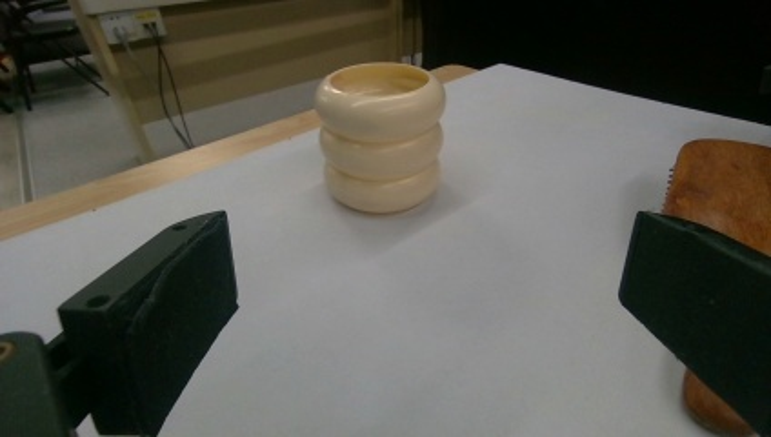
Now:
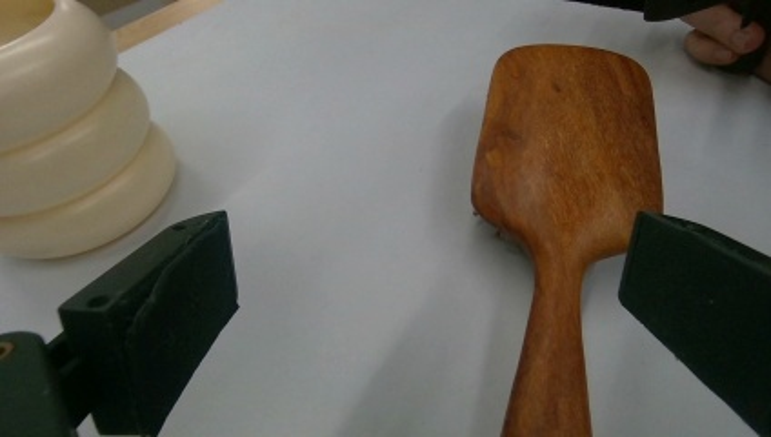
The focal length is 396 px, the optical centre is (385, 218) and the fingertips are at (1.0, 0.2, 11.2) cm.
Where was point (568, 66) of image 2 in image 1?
[745, 155]
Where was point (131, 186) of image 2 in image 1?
[415, 184]
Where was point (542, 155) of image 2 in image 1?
[723, 205]
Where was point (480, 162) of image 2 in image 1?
[671, 204]
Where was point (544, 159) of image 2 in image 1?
[725, 207]
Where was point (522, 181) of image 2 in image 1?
[707, 217]
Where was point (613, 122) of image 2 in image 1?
out of view
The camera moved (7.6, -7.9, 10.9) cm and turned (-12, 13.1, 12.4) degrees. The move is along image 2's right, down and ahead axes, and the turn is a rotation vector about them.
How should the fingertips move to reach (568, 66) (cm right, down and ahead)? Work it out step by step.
In image 1: (745, 155)
Lens distortion: small
With the camera's turn undone = (745, 155) rotated by (12, -13.1, -12.4) degrees = (597, 21)
Shift in y = 21 - 66 = -45 px
Pixels from centre = 21 - 218 = -197 px
Depth = (focal length * move down - pixels from centre * move ahead) / shift = (396 * (-7.9) - (-197) * 10.9) / (-45) = (-3128.4 - (-2147.3)) / (-45) = -981.1 / (-45) = 21.8 cm
Right of the camera = (x - centre x) * depth / focal length = (568 - 385) * 21.8 / 396 = 10.1 cm
Down from the camera = (y - centre y) * depth / focal length = (66 - 218) * 21.8 / 396 = -8.4 cm
From the fingertips = (right, down, depth) - fingertips = (10.1, -8.4, 21.8) - (1.0, 0.2, 11.2) = (9.1, -8.6, 10.6) cm
If I closed now, would that point be between the fingertips? no
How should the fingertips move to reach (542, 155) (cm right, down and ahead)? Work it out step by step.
In image 1: (723, 205)
Lens distortion: small
With the camera's turn undone = (723, 205) rotated by (12, -13.1, -12.4) degrees = (584, 72)
Shift in y = 72 - 155 = -83 px
Pixels from centre = 72 - 218 = -146 px
Depth = (focal length * move down - pixels from centre * move ahead) / shift = (396 * (-7.9) - (-146) * 10.9) / (-83) = (-3128.4 - (-1591.4)) / (-83) = -1537 / (-83) = 18.5 cm
Right of the camera = (x - centre x) * depth / focal length = (542 - 385) * 18.5 / 396 = 7.3 cm
Down from the camera = (y - centre y) * depth / focal length = (155 - 218) * 18.5 / 396 = -2.9 cm
From the fingertips = (right, down, depth) - fingertips = (7.3, -2.9, 18.5) - (1.0, 0.2, 11.2) = (6.3, -3.1, 7.3) cm
If I closed now, would that point be between the fingertips? no
